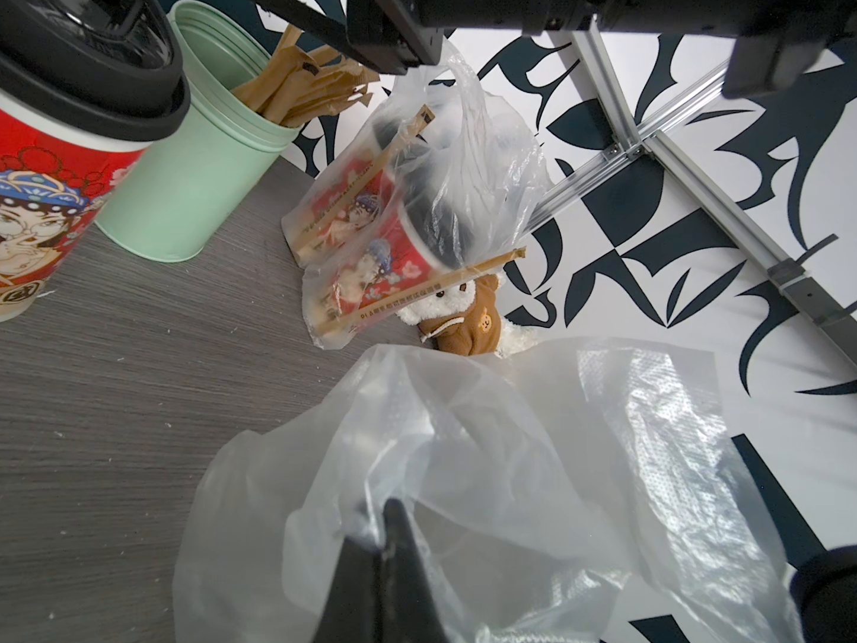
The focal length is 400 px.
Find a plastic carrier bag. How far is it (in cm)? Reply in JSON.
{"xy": [421, 231], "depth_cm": 34.9}
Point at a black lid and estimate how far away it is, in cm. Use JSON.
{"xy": [57, 25], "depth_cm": 12.8}
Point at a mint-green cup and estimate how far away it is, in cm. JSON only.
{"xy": [196, 174], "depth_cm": 27.9}
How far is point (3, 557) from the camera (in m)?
0.183
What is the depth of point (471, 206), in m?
0.340
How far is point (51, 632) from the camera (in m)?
0.183
